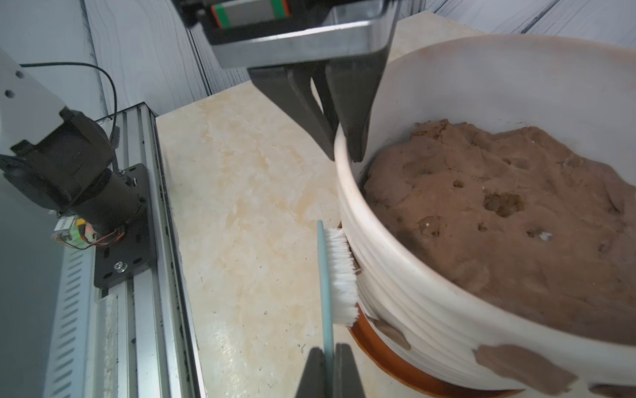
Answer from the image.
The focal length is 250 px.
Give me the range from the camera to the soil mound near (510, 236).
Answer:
around 14.1 cm
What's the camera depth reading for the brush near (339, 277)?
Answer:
around 10.9 cm
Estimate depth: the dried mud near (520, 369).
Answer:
around 7.8 cm
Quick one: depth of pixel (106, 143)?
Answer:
around 30.6 cm
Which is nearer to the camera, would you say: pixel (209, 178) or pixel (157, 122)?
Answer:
pixel (209, 178)
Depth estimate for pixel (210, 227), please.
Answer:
around 33.7 cm
